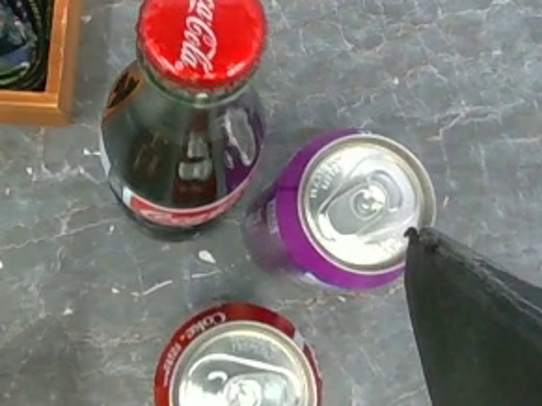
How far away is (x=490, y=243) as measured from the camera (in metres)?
0.411

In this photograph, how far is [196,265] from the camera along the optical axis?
1.261 ft

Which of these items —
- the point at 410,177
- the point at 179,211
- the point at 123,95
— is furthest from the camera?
the point at 410,177

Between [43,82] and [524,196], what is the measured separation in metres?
0.266

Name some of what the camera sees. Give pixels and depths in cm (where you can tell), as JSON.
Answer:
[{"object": "cola bottle", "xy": [190, 112]}, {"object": "red can", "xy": [237, 388], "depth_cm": 26.8}, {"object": "purple can", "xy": [354, 209], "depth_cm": 28.2}]

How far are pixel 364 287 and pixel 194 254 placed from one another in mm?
119

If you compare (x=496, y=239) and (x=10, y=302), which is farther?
(x=496, y=239)

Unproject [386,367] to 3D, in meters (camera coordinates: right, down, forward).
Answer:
(0.060, 0.086, 0.394)

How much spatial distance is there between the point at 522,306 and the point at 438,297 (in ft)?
0.087

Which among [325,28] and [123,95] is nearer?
[123,95]

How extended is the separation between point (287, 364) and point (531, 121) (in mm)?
232

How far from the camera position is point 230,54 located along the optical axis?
0.148m

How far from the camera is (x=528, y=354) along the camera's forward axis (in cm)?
9.8

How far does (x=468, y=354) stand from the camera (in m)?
0.118

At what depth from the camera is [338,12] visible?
412mm

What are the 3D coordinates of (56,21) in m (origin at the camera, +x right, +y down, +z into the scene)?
(-0.103, -0.087, 0.338)

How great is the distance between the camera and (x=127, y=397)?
0.372 metres

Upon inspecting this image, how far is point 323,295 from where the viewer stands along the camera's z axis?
15.48 inches
